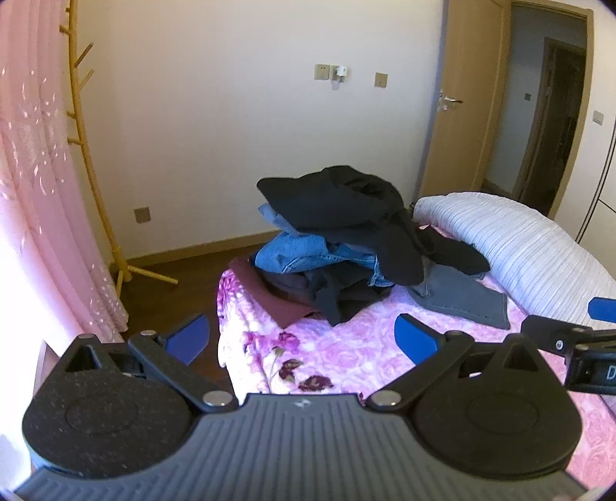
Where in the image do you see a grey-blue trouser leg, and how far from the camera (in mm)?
(462,297), 689 mm

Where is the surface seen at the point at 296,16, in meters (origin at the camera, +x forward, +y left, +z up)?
(0.899, 0.045, 0.997)

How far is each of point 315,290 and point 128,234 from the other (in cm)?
108.6

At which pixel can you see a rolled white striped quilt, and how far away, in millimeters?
[520, 247], 702 millimeters

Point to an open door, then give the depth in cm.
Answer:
(466, 108), 132.1 cm

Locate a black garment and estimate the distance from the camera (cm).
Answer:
[339,200], 45.7 cm

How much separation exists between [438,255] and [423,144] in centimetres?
103.1

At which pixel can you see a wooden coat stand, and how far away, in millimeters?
(88, 163), 702 millimeters

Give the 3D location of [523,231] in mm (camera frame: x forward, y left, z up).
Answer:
(750, -714, 77)

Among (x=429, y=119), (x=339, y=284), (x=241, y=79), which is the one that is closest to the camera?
(x=339, y=284)

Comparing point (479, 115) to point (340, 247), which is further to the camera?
point (479, 115)

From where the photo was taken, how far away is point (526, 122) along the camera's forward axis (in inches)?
64.13

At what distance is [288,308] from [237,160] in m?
0.86

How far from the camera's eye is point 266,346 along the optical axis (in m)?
0.56

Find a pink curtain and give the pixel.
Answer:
(35, 193)

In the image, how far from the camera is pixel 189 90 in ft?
3.12

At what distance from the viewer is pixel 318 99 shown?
3.859ft

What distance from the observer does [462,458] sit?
0.126 feet

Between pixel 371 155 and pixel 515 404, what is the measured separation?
60.40 inches

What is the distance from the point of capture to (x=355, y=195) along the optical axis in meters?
0.46

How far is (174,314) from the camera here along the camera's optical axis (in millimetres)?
1173

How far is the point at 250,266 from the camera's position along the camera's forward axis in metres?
0.66

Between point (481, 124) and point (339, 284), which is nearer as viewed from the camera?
point (339, 284)
